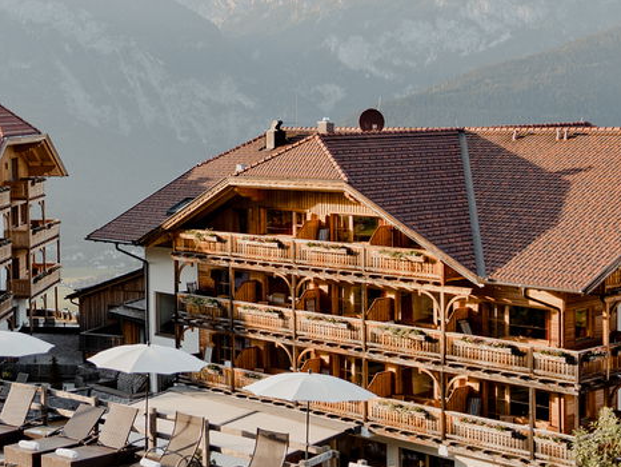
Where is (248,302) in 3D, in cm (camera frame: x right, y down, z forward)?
(-162, 179, 3226)

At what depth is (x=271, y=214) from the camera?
3386 cm

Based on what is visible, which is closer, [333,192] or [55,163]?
[333,192]

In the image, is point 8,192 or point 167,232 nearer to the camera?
point 167,232

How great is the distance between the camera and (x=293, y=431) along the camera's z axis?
27.4m

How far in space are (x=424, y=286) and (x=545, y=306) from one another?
9.45 feet

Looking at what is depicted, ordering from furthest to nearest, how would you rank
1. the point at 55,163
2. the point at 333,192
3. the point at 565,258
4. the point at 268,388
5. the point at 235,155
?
the point at 55,163 → the point at 235,155 → the point at 333,192 → the point at 565,258 → the point at 268,388

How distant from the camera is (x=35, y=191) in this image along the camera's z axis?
49.8 m

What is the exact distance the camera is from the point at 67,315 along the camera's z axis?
51.6 metres

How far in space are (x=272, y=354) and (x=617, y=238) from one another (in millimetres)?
10509

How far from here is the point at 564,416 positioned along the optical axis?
2666 centimetres

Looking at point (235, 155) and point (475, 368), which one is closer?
point (475, 368)

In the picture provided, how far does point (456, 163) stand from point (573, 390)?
28.9ft

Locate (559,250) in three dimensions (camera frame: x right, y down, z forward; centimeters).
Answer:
(534, 37, 2692)

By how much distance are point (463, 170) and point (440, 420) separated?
7.48 metres

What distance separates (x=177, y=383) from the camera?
1293 inches

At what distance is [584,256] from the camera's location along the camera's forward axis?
26269 millimetres

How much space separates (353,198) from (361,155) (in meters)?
2.14

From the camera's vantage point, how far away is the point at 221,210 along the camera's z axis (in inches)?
1367

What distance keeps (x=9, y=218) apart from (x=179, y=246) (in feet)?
48.6

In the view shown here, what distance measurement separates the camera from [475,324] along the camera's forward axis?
28.9m

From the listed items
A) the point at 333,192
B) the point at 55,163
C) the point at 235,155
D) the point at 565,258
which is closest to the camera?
the point at 565,258

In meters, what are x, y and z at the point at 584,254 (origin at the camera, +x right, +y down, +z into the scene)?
(5.77, 0.44, 26.38)
